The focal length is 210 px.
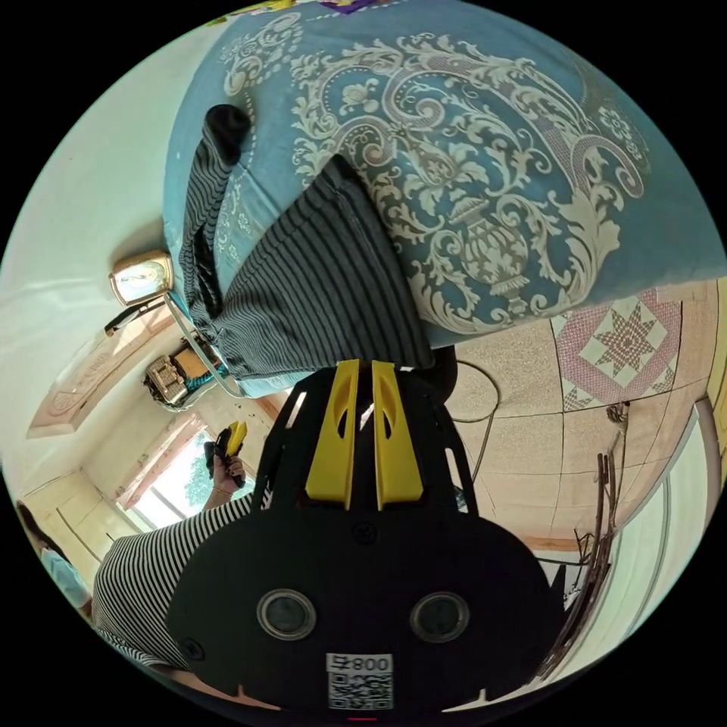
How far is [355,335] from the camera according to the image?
14.73 inches

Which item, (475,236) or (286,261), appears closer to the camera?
(475,236)

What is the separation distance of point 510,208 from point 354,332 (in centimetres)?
29.6

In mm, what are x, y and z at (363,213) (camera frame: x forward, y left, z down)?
(230, 2, -200)

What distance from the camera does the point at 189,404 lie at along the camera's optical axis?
2316 mm

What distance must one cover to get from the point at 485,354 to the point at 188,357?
3.27 meters

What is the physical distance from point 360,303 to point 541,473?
1723 millimetres

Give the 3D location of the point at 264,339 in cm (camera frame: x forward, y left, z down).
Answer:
(60.9, 31.3, -9.0)

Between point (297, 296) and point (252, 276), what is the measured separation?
0.17 metres

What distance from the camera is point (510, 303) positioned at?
211 millimetres

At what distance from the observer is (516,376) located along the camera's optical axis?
0.87m

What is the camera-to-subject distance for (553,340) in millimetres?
660

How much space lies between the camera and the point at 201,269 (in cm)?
54.6

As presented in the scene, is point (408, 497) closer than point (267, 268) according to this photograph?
Yes

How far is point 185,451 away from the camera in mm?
2599

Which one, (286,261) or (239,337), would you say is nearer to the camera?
(286,261)

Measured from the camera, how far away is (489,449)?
126.5 cm

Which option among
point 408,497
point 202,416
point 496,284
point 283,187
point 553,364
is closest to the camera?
point 408,497

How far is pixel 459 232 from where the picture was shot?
0.655 ft

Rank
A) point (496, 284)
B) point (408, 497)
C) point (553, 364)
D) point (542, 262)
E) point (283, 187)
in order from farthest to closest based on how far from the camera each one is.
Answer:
point (553, 364)
point (283, 187)
point (496, 284)
point (542, 262)
point (408, 497)

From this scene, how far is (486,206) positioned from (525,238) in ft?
0.18

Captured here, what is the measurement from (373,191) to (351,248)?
3.41 inches

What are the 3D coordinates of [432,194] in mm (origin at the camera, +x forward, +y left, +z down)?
(186, -76, -199)
